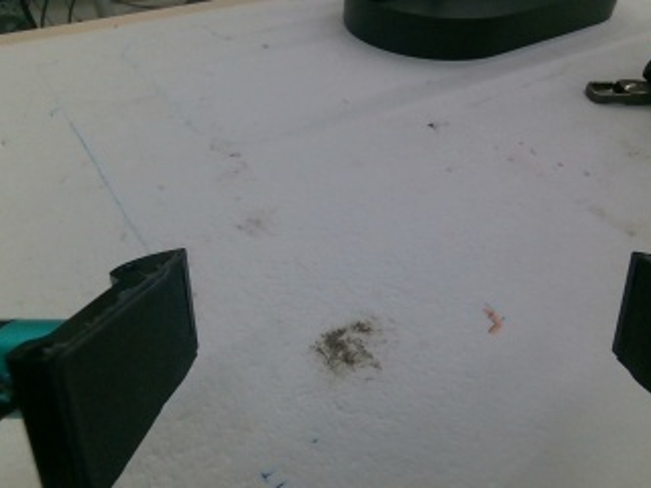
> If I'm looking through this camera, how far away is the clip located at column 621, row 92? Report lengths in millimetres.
Approximately 279 mm.
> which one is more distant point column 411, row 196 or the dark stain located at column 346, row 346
Point column 411, row 196.
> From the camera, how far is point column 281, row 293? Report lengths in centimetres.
Approximately 17.2 cm.
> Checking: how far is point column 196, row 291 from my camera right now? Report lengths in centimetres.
Approximately 17.3 cm.
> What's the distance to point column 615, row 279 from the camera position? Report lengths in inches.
Approximately 6.9 in.
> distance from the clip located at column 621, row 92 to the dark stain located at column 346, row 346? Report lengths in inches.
Approximately 10.5 in.
